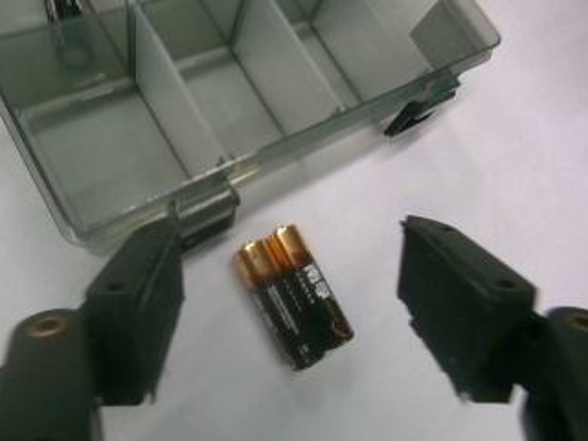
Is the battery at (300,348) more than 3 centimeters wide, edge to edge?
Nope.
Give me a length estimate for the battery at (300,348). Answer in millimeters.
49 millimeters.
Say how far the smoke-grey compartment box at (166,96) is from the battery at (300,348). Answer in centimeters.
10.2 centimeters.
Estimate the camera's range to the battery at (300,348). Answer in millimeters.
143 millimeters.
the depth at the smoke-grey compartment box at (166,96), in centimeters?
14.1 centimeters.
